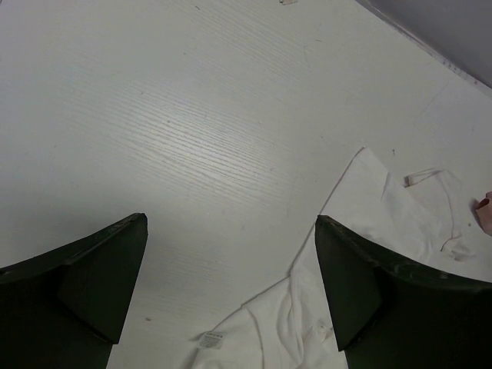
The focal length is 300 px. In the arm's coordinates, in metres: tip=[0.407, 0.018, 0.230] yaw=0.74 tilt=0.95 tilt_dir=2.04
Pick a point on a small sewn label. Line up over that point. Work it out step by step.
Small sewn label: at (207, 341)
Where the gripper would land: (172, 204)
Offset right in the picture ≈ 0.042 m
Offset up in the picture ≈ -0.166 m
Picture right, in the arm's axes = (cos(yaw), sin(yaw)) = (cos(0.74), sin(0.74)) = (0.738, 0.674)
Picture up, in the arm's axes = (-sin(yaw), cos(yaw)) = (-0.674, 0.738)
Move = offset right · picture right + offset up · picture up = 0.042 · (0.738, 0.674) + (-0.166) · (-0.674, 0.738) = (0.143, -0.094) m
New position = tip + move = (0.407, 0.018) + (0.143, -0.094) = (0.550, -0.076) m
Distance to move = √(0.143² + (-0.094)²) = 0.171 m
Lined up already (within 0.02 m)? 0.171 ≥ 0.02, so no
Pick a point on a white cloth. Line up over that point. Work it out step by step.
White cloth: at (383, 224)
Where the gripper would land: (172, 204)
Offset right in the picture ≈ 0.299 m
Offset up in the picture ≈ -0.031 m
Picture right, in the arm's axes = (cos(yaw), sin(yaw)) = (cos(0.74), sin(0.74)) = (0.738, 0.674)
Picture up, in the arm's axes = (-sin(yaw), cos(yaw)) = (-0.674, 0.738)
Move = offset right · picture right + offset up · picture up = 0.299 · (0.738, 0.674) + (-0.031) · (-0.674, 0.738) = (0.242, 0.179) m
New position = tip + move = (0.407, 0.018) + (0.242, 0.179) = (0.649, 0.197) m
Distance to move = √(0.242² + 0.179²) = 0.301 m
Lined up already (within 0.02 m)? 0.301 ≥ 0.02, so no
